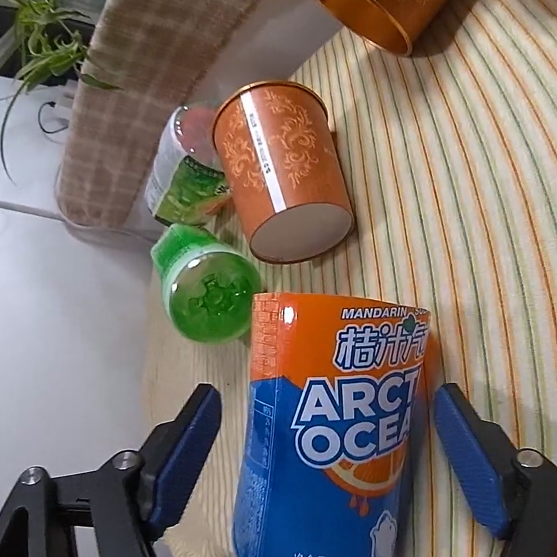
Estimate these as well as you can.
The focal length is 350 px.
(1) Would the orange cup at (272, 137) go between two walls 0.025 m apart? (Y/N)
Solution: N
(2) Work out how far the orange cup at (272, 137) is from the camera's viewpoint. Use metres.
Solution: 0.155 m
